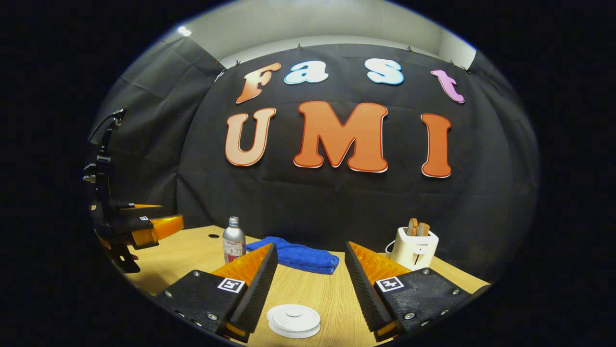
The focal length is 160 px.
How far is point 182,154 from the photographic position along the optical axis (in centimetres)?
81.9

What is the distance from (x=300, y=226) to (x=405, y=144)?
0.62m

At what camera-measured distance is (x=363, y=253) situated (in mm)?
116

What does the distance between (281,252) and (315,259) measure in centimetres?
14.5

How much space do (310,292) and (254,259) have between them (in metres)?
0.36

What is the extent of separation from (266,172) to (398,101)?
737 millimetres

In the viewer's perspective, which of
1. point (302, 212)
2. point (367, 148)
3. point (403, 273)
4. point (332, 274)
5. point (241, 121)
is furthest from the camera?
point (241, 121)

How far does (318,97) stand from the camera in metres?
0.66

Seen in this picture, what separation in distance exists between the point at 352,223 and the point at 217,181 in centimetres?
77.7

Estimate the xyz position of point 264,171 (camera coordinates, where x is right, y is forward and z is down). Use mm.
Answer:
(-212, 722, -34)

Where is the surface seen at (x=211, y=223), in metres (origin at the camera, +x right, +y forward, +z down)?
(-0.619, 0.800, 0.330)

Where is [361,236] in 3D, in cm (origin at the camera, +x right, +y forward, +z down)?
(23.5, 61.2, 29.9)

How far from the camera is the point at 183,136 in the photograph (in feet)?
2.62

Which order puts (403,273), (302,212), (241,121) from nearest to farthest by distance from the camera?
(403,273), (302,212), (241,121)

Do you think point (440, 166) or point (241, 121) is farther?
point (241, 121)

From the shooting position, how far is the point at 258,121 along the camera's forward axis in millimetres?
738

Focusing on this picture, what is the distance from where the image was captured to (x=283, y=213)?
2.293ft

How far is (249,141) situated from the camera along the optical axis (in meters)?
0.75

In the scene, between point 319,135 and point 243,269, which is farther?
point 319,135

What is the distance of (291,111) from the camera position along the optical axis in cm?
69.0

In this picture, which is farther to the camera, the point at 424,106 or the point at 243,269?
the point at 424,106

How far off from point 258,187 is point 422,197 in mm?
768

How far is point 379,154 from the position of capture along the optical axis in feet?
1.90
